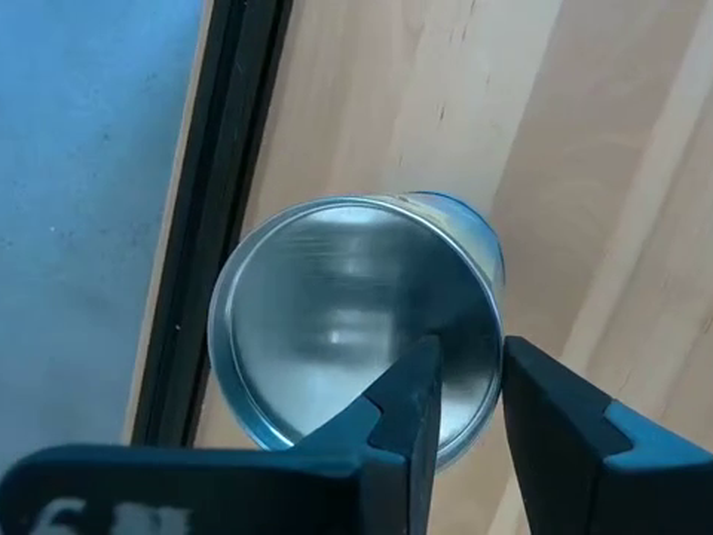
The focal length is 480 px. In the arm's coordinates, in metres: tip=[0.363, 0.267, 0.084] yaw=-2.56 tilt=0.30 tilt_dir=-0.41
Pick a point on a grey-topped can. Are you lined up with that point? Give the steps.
Grey-topped can: at (349, 318)
Going straight down, the gripper lands at: (468, 356)
Offset right in the picture ≈ -0.025 m
Offset up in the picture ≈ 0.009 m
Picture right, in the arm's axes = (cos(yaw), sin(yaw)) = (cos(-2.56), sin(-2.56)) = (-0.836, -0.549)
Picture up, in the arm's axes = (-sin(yaw), cos(yaw)) = (0.549, -0.836)
Move = offset right * picture right + offset up * picture up = -0.025 * (-0.836, -0.549) + 0.009 * (0.549, -0.836) = (0.026, 0.006) m
Target = tip + move = (0.363, 0.267) + (0.026, 0.006) = (0.389, 0.273) m
Distance to move = sqrt(0.026^2 + 0.006^2) = 0.027 m
Lined up (within 0.02 m)? 0.027 >= 0.02, so no
